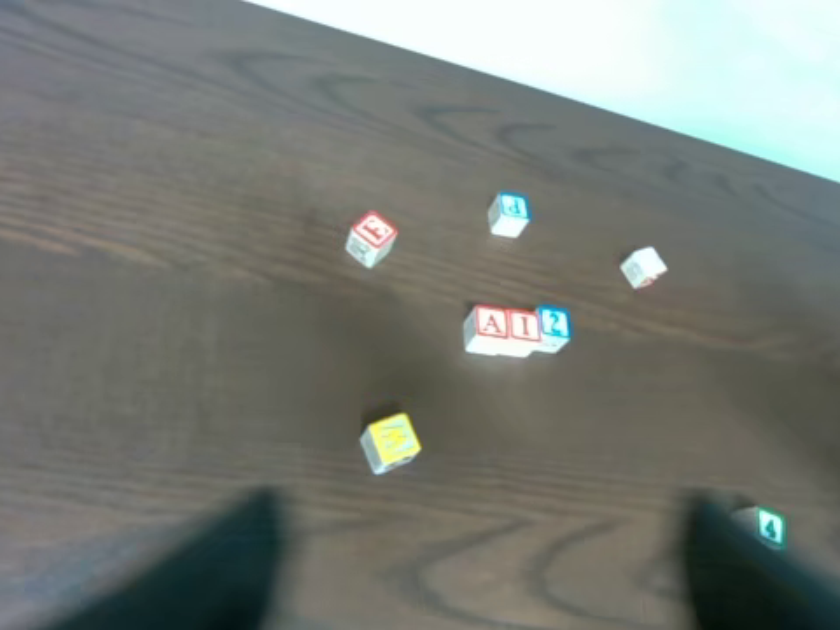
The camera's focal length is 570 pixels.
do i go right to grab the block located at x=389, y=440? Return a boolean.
false

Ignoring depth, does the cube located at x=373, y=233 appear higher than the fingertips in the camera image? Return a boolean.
True.

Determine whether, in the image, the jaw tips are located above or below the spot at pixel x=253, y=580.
In the image, the jaw tips are above the spot at pixel x=253, y=580.

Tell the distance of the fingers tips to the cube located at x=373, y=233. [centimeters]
Around 40.6 cm to the cube located at x=373, y=233.

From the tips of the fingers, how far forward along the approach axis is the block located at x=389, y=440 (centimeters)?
About 24.8 cm, forward only.

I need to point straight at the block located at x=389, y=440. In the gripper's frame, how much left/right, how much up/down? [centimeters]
It's 6.1 cm left and 18.1 cm down in the gripper's frame.

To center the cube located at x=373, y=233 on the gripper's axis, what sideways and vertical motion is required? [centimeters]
The in-plane displacement from the gripper axis to the cube located at x=373, y=233 amounts to 8.7 cm left and 7.6 cm down.

